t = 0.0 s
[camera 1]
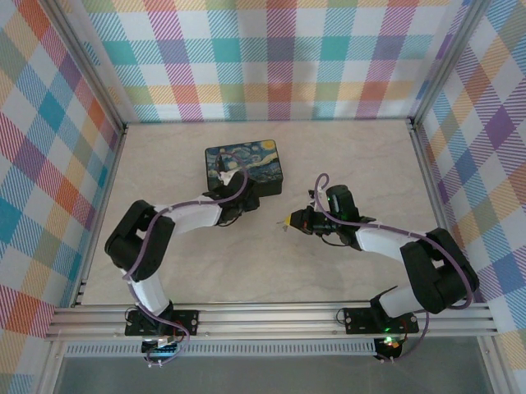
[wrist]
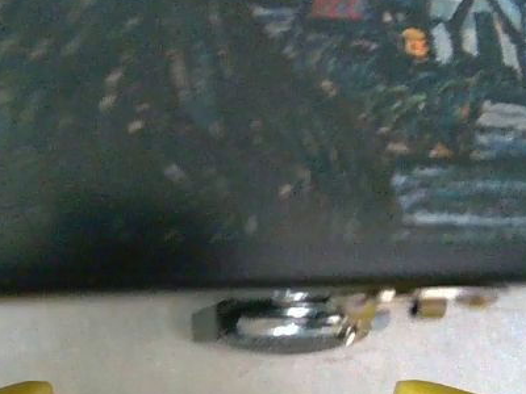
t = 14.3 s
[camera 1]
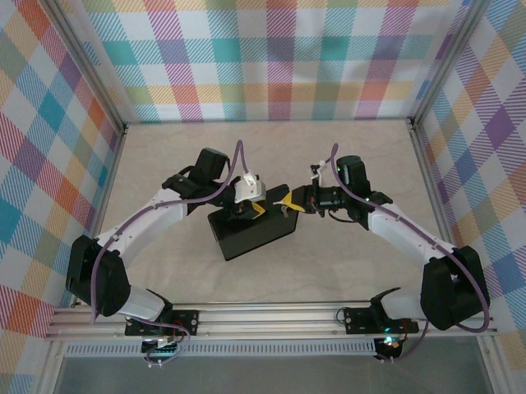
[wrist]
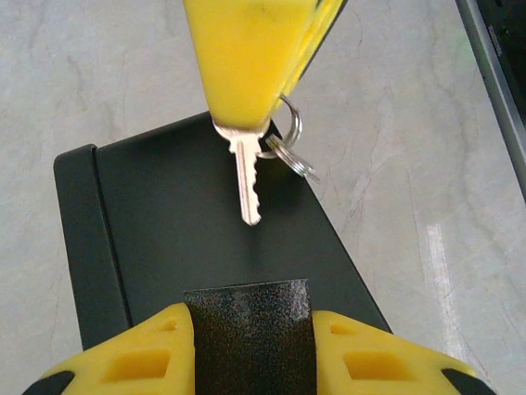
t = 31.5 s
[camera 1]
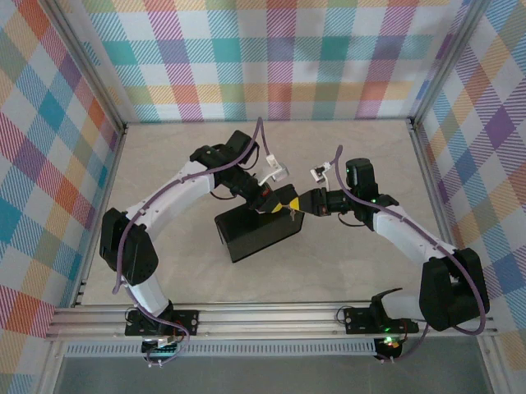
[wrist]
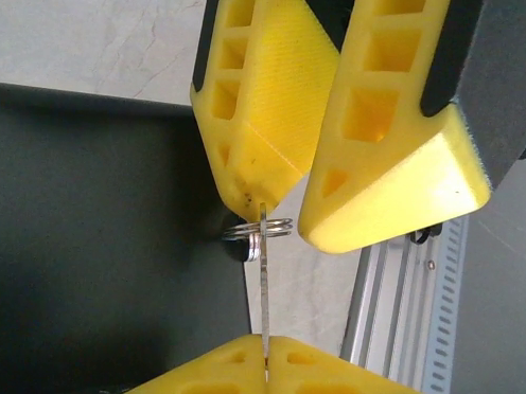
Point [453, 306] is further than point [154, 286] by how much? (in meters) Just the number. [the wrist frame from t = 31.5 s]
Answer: 0.322
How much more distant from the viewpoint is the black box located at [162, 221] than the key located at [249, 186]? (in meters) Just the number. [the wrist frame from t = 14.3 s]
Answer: 0.022
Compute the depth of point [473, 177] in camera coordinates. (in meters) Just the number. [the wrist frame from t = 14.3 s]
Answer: 0.321
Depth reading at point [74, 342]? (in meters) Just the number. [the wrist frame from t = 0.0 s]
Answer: 0.120
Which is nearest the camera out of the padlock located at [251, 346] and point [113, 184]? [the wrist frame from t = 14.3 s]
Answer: padlock located at [251, 346]
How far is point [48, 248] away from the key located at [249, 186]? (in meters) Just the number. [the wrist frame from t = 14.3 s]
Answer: 0.285
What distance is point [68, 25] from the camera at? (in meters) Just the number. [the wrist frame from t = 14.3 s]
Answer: 0.450
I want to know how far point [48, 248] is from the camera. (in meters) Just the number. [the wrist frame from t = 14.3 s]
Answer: 0.312
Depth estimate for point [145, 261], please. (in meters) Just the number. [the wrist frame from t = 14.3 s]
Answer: 0.114
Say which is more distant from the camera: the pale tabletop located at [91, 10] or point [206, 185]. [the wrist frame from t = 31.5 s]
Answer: pale tabletop located at [91, 10]
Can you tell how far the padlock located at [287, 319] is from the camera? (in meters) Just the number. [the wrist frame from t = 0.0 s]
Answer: 0.083
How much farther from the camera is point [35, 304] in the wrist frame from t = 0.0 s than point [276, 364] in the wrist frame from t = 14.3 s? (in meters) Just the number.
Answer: 0.038
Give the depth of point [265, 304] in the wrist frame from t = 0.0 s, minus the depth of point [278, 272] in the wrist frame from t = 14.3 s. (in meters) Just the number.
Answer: -0.027
